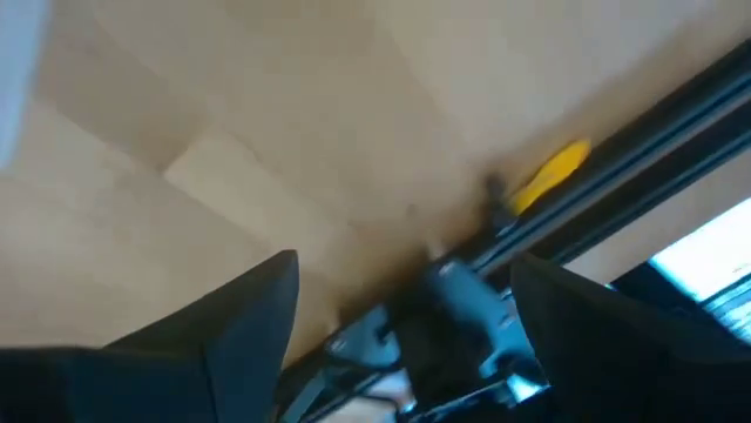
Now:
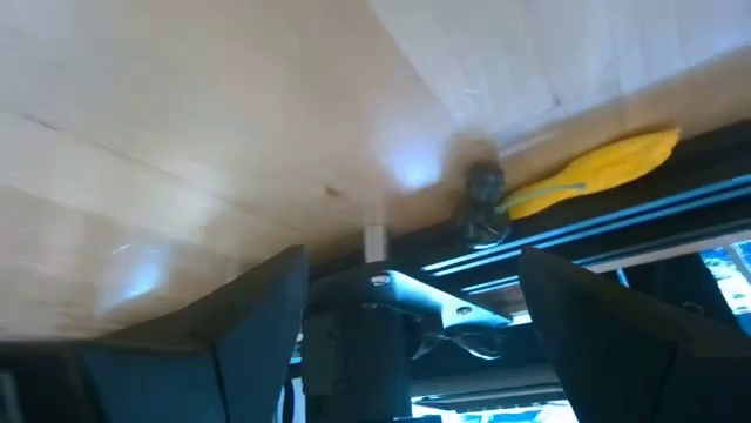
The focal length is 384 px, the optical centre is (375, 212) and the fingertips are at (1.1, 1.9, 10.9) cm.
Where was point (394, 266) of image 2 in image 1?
[453, 259]
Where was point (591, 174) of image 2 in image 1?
[548, 178]
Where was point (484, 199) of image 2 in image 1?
[499, 198]
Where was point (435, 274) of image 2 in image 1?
[479, 271]
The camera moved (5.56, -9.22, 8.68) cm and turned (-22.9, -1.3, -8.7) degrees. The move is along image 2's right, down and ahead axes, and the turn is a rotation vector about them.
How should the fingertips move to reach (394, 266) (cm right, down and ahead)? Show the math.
Match in image 1: (453, 259)
Lens distortion: small
With the camera's turn undone = (453, 259) rotated by (22.9, 1.3, 8.7) degrees = (468, 116)
Parallax in y = 116 - 266 = -150 px
Pixels from centre = 116 - 212 = -96 px
Depth = (focal length * move down - pixels from centre * move ahead) / parallax = (384 * (-9.22) - (-96) * 8.68) / (-150) = (-3540.48 - (-833.28)) / (-150) = -2707.2 / (-150) = 18.0 cm
Right of the camera = (x - centre x) * depth / focal length = (394 - 375) * 18.0 / 384 = 0.9 cm
Down from the camera = (y - centre y) * depth / focal length = (266 - 212) * 18.0 / 384 = 2.5 cm
From the fingertips = (right, down, depth) - fingertips = (0.9, 2.5, 18.0) - (1.1, 1.9, 10.9) = (-0.2, 0.6, 7.1) cm
Would the fingertips close on that exact spot? no
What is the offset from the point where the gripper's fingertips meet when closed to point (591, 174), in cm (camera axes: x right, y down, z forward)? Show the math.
Match in image 1: (548, 178)
Lens distortion: small
With the camera's turn undone = (548, 178) rotated by (22.9, 1.3, 8.7) degrees = (595, 40)
Parallax in y = 40 - 174 = -134 px
Pixels from centre = 40 - 212 = -172 px
Depth = (focal length * move down - pixels from centre * move ahead) / parallax = (384 * (-9.22) - (-172) * 8.68) / (-134) = (-3540.48 - (-1492.96)) / (-134) = -2047.52 / (-134) = 15.3 cm
Right of the camera = (x - centre x) * depth / focal length = (591 - 375) * 15.3 / 384 = 8.6 cm
Down from the camera = (y - centre y) * depth / focal length = (174 - 212) * 15.3 / 384 = -1.5 cm
From the fingertips = (right, down, depth) - fingertips = (8.6, -1.5, 15.3) - (1.1, 1.9, 10.9) = (7.5, -3.4, 4.4) cm
Would the fingertips close on that exact spot? no
